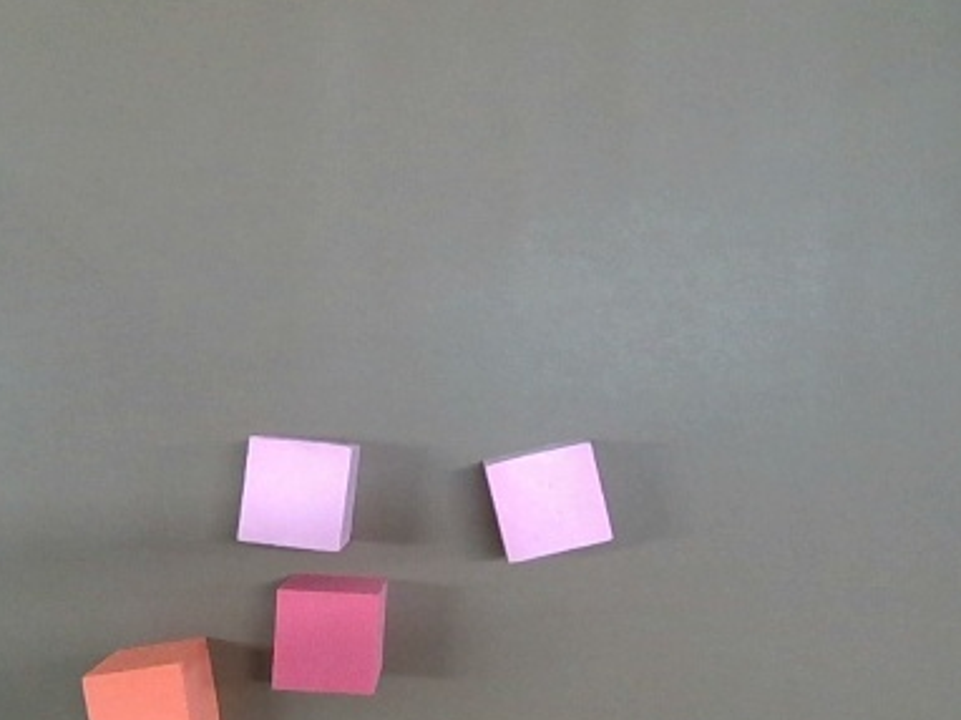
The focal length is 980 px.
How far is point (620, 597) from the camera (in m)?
0.627
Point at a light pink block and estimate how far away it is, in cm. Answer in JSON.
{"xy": [298, 504], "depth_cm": 56.6}
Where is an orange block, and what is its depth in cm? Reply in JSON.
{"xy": [152, 693], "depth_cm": 56.5}
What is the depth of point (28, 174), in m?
0.620
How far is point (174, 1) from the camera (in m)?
0.615
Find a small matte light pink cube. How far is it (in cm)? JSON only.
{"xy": [549, 499], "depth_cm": 56.4}
